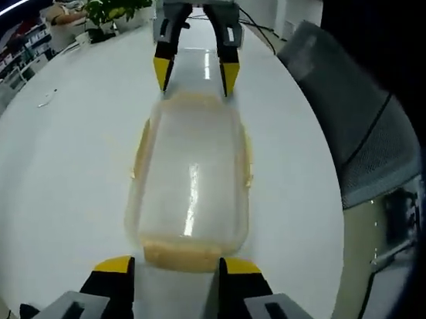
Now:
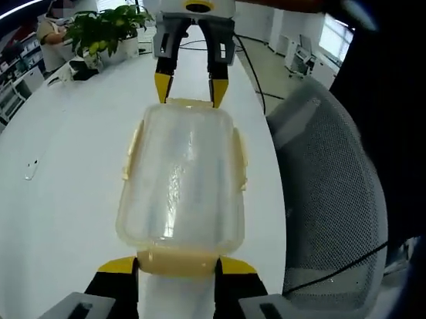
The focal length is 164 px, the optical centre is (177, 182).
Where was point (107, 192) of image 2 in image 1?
[135, 85]
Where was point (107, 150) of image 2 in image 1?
[134, 65]
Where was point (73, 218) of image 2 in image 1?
[93, 110]
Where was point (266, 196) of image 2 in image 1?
[291, 94]
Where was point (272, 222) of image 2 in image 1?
[302, 111]
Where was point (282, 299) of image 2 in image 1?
on the gripper
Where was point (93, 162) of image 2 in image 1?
[120, 72]
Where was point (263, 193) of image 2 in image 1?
[287, 92]
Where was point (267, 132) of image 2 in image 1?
[279, 62]
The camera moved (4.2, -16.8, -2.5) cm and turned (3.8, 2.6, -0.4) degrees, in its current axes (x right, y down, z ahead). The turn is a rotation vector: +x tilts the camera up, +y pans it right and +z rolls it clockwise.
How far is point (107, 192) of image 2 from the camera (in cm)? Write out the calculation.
Match in image 1: (135, 85)
Lens distortion: too large to triangulate
Depth ≈ 26.9 cm
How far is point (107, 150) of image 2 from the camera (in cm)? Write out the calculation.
Match in image 1: (134, 65)
Lens distortion: too large to triangulate
Depth ≈ 31.2 cm
